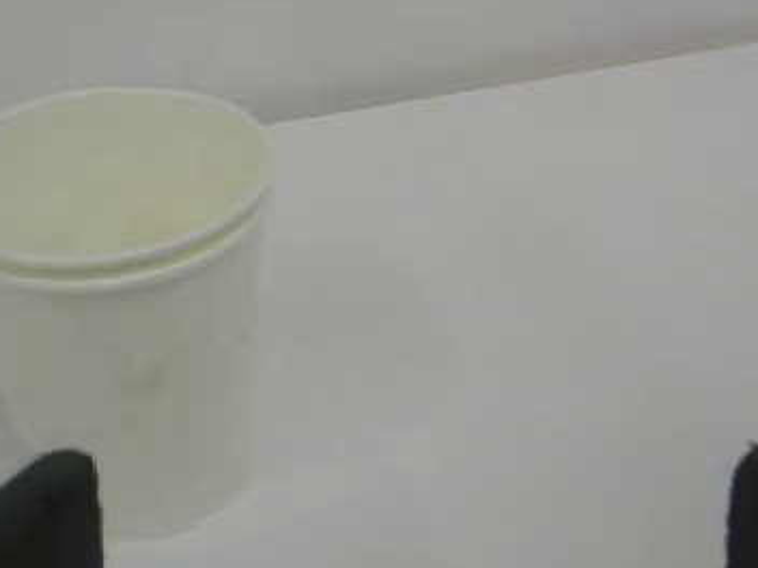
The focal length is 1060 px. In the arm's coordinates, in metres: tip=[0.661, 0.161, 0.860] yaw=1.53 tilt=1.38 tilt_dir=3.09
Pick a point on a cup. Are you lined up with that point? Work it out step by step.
Cup: at (106, 308)
Where the gripper would land if it went straight down: below the picture
Offset right in the picture ≈ -0.057 m
Offset up in the picture ≈ 0.079 m
Picture right, in the arm's axes = (cos(yaw), sin(yaw)) = (cos(1.53), sin(1.53)) = (0.041, 0.999)
Picture up, in the arm's axes = (-sin(yaw), cos(yaw)) = (-0.999, 0.041)
Move = offset right × picture right + offset up × picture up = -0.057 × (0.041, 0.999) + 0.079 × (-0.999, 0.041) = (-0.081, -0.054) m
New position = tip + move = (0.661, 0.161) + (-0.081, -0.054) = (0.580, 0.107) m
Distance to move = √((-0.081)² + (-0.054)²) = 0.097 m
Lined up (within 0.02 m)? 0.097 ≥ 0.02, so no
